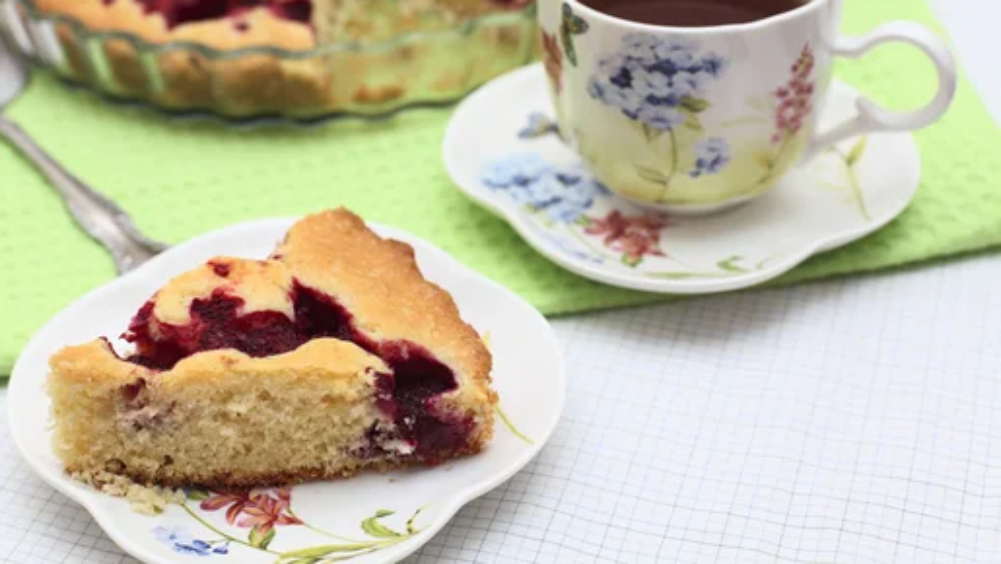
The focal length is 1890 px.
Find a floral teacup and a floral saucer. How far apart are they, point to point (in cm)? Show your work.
Floral teacup: at (706, 74), depth ≈ 54.0 cm
Floral saucer: at (657, 244), depth ≈ 57.2 cm
Gap across the image ≈ 5.1 cm
Depth gap = 57.2 - 54.0 = 3.2 cm
Distance = sqrt(gap across the image^2 + depth gap^2) = sqrt(5.1^2 + 3.2^2) = 6.0 cm
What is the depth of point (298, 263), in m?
0.517
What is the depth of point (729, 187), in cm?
56.5
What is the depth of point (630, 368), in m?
0.543
